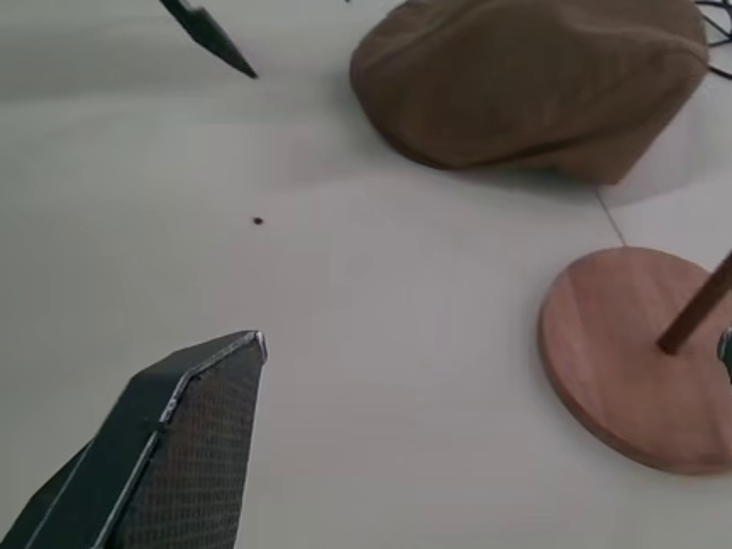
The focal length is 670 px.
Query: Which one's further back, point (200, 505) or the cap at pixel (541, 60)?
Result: the cap at pixel (541, 60)
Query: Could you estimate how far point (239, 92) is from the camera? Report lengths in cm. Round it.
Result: ~46 centimetres
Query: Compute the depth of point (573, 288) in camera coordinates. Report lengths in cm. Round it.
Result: ~38 centimetres
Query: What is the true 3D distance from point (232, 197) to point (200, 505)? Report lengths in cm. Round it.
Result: ~34 centimetres
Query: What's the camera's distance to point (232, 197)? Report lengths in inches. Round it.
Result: ~16 inches
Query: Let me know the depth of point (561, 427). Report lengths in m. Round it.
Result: ~0.33 metres
